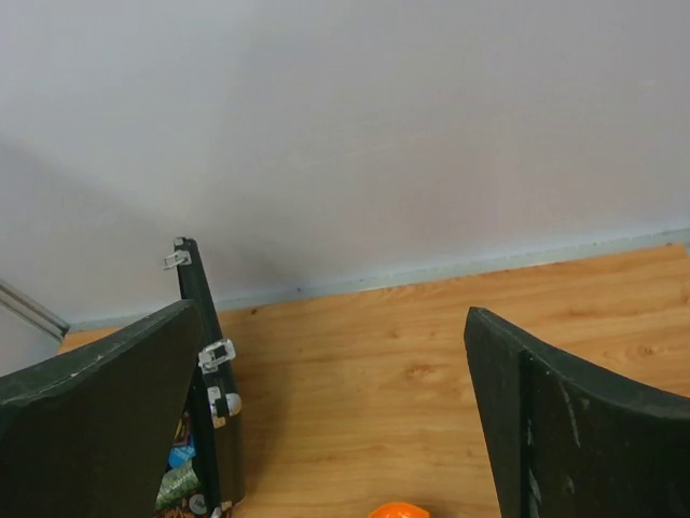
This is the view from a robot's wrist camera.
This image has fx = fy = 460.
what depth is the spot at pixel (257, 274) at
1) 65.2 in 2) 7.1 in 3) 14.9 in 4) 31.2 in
4
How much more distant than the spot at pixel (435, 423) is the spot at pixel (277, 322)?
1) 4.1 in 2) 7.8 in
2
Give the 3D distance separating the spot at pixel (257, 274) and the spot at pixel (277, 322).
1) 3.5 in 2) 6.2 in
1
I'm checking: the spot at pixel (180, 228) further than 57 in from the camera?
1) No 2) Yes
1
